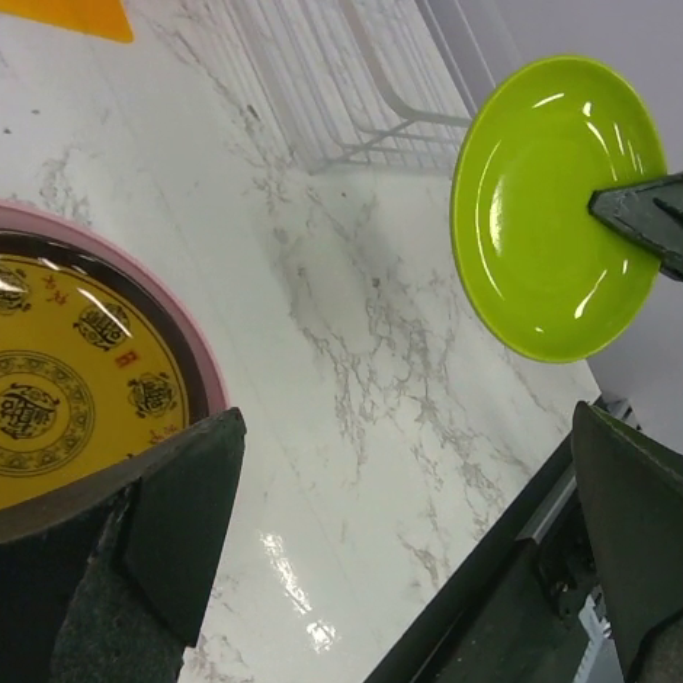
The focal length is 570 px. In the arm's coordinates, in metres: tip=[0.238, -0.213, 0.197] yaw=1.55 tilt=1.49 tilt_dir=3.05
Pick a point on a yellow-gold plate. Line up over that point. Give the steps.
Yellow-gold plate: pixel (69, 374)
Going straight down, the gripper lands at: (117, 549)
Offset right in the image ≈ -0.048 m
Offset up in the image ≈ 0.065 m
Image right, in the arm's axes = (cos(yaw), sin(yaw)) = (cos(1.55), sin(1.55)) = (0.021, 1.000)
Image up, in the arm's axes = (-sin(yaw), cos(yaw)) = (-1.000, 0.021)
Move = offset right × image right + offset up × image up = -0.048 × (0.021, 1.000) + 0.065 × (-1.000, 0.021) = (-0.066, -0.047) m
Target = tip + move = (0.238, -0.213) + (-0.066, -0.047) = (0.172, -0.260) m
Length of the move = √((-0.066)² + (-0.047)²) = 0.081 m
Lined up already (within 0.02 m)? 0.081 ≥ 0.02, so no
